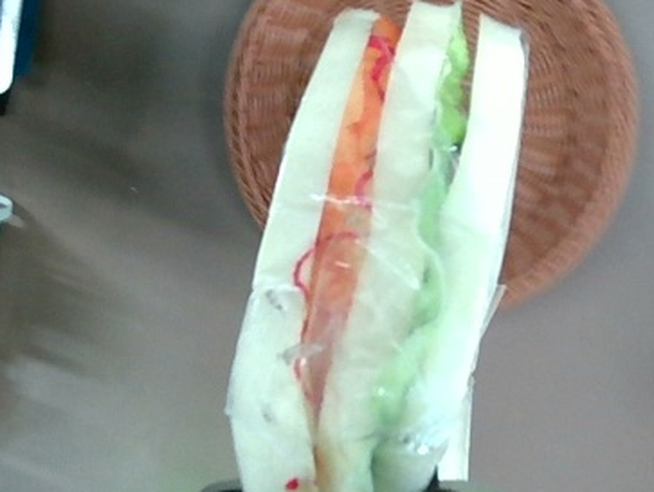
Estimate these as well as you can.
distance between the wedge at x=382, y=323 and the basket at x=570, y=78 (centimeters) = 43.6
measured distance point x=172, y=431 to point x=321, y=271 (centimeters) = 61.7
range point x=87, y=449 to point x=327, y=58 (centimeters) = 66.6
closer one (the wedge at x=382, y=323, point x=172, y=431) = wedge at x=382, y=323
